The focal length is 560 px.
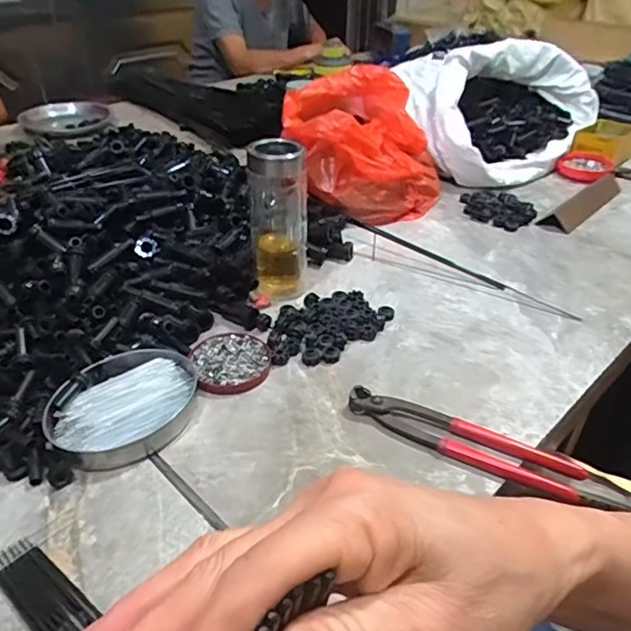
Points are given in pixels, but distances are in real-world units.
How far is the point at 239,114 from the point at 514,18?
1.519 metres

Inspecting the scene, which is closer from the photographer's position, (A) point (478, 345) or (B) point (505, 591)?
(B) point (505, 591)

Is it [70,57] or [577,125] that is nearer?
[577,125]

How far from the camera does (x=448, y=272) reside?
0.709 meters

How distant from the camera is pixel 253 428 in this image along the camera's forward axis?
500 millimetres

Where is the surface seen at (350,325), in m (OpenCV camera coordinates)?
(0.038, 0.010, 0.602)

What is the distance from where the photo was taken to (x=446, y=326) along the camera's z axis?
2.046 ft

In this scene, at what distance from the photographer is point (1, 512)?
424 mm

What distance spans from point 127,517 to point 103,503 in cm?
2.6

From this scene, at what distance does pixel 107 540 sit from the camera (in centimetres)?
40.6

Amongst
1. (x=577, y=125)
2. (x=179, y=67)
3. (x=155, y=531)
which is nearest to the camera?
(x=155, y=531)

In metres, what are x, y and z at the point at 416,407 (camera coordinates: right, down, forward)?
(0.092, 0.083, 0.506)

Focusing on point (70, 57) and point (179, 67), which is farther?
point (179, 67)

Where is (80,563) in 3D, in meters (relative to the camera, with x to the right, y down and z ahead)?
(-0.165, 0.175, 0.392)

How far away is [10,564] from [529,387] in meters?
0.460

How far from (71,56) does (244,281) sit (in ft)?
5.254

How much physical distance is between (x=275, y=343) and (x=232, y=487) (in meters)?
0.173

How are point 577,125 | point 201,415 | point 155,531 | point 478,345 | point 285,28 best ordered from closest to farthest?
1. point 155,531
2. point 201,415
3. point 478,345
4. point 577,125
5. point 285,28

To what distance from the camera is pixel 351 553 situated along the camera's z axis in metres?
0.161

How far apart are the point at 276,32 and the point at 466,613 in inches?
72.85

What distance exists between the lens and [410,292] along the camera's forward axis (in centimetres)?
68.0

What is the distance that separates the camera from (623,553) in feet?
0.696

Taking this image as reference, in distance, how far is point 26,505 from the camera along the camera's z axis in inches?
16.96
